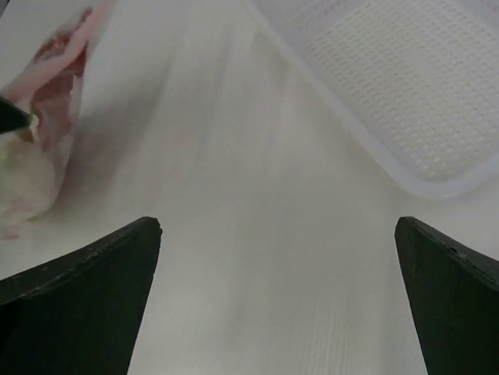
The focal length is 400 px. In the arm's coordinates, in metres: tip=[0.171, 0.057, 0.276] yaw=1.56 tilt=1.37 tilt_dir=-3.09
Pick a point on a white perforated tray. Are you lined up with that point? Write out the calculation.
White perforated tray: at (454, 37)
Going straight down, the gripper lands at: (364, 319)
Gap right in the image ≈ 0.137 m
Gap up in the image ≈ 0.305 m
Image right, in the arm's axes = (cos(yaw), sin(yaw)) = (cos(1.56), sin(1.56)) = (0.011, 1.000)
Image up, in the arm's axes = (-sin(yaw), cos(yaw)) = (-1.000, 0.011)
Move = gap right × image right + gap up × image up = 0.137 × (0.011, 1.000) + 0.305 × (-1.000, 0.011) = (-0.303, 0.140) m
Goal = tip + move = (0.171, 0.057) + (-0.303, 0.140) = (-0.132, 0.197) m
Distance to move = √((-0.303)² + 0.140²) = 0.334 m
Lined up (within 0.02 m)? 0.334 ≥ 0.02, so no
